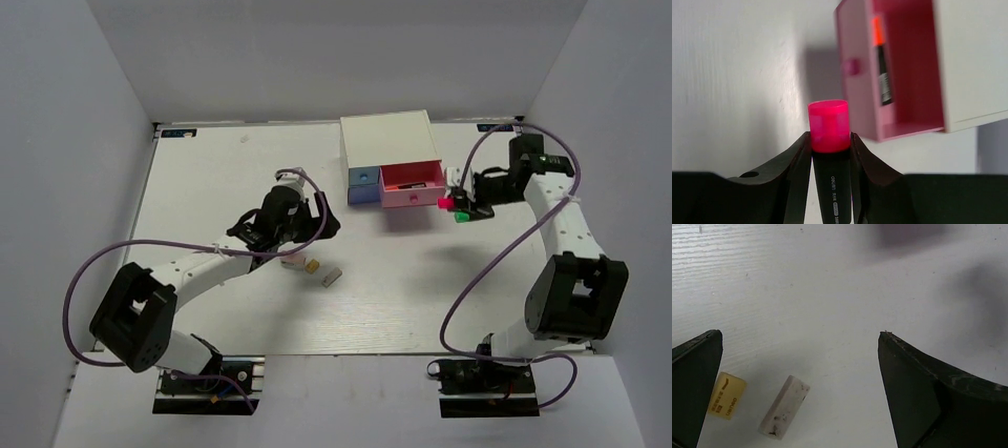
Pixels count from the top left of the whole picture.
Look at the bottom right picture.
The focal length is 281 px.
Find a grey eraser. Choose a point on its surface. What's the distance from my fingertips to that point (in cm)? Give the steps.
Where the fingertips would meet: pixel (798, 337), depth ≈ 14.9 cm
Grey eraser: pixel (784, 406), depth ≈ 24.9 cm
Forward = object depth - fingertip depth = 24.9 - 14.9 = 10.0 cm
Right of the fingertips ≈ -1.6 cm
Down from the fingertips ≈ 7.3 cm
Distance = sqrt(forward^2 + right^2 + down^2) = sqrt(10.0^2 + (-1.6)^2 + 7.3^2) = 12.5 cm
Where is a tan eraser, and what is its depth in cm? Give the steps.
Position in the image: (726, 395)
Edges: (718, 416), (734, 376)
Size in pixels = sqrt((734 - 718)^2 + (416 - 376)^2) = 43 px
True size ≈ 3.4 cm
Depth = focal length * true size / size in pixels = 281 * 3.4 / 43 = 22.2 cm
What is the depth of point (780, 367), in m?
0.259
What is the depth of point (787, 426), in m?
0.250
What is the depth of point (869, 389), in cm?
30.9
